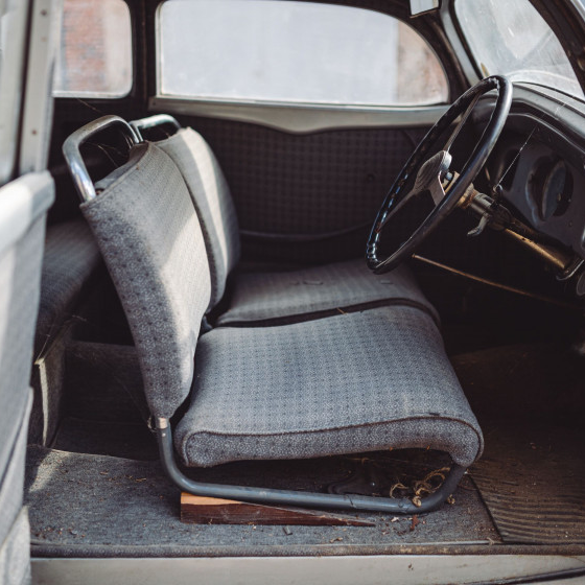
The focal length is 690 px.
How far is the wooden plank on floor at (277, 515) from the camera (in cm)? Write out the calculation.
Edge pixels: (180, 500), (372, 526)
Physical size ≈ 38.4 cm
Size in the image = √((372 - 180)² + (526 - 500)²) = 194 px
Distance from the camera = focal length · physical size / size in the image = 690 · 38.4 / 194 = 136.6 cm
